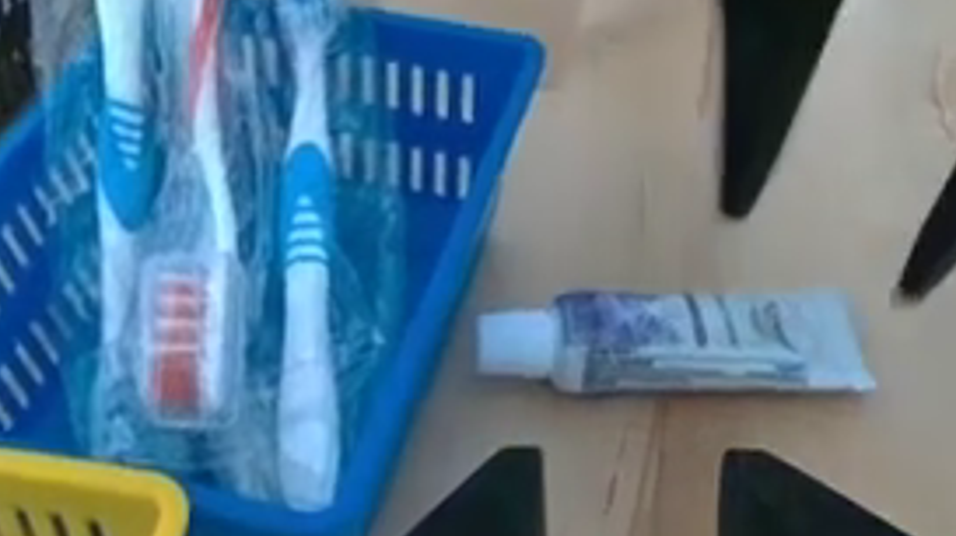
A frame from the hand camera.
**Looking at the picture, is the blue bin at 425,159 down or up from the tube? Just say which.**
up

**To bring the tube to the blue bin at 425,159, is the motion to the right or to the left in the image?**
left

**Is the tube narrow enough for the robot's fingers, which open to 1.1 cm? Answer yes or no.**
No.

